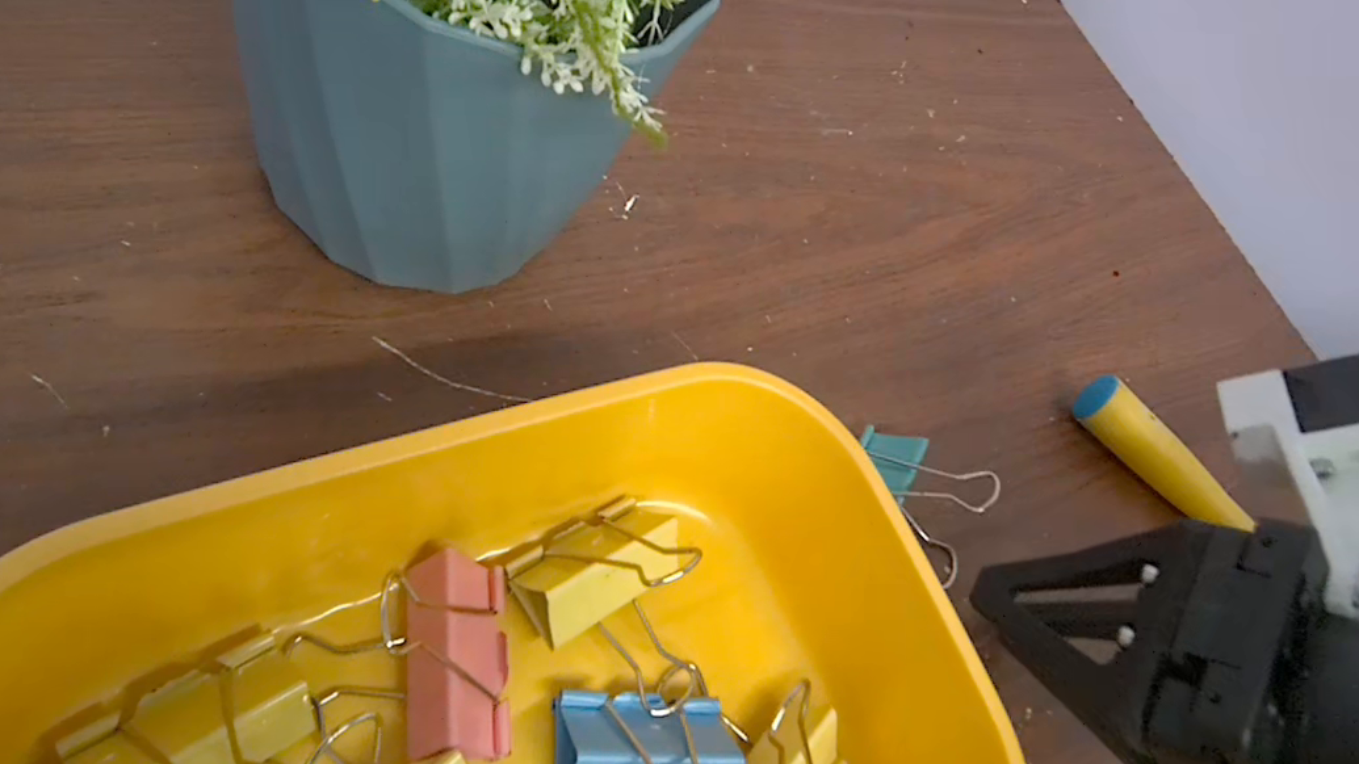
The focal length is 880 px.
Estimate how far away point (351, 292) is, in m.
0.30
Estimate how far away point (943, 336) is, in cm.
41.4
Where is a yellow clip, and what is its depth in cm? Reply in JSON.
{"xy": [605, 557], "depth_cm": 27.1}
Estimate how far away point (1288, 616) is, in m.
0.24
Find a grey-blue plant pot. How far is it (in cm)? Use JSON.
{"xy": [431, 163], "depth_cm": 23.9}
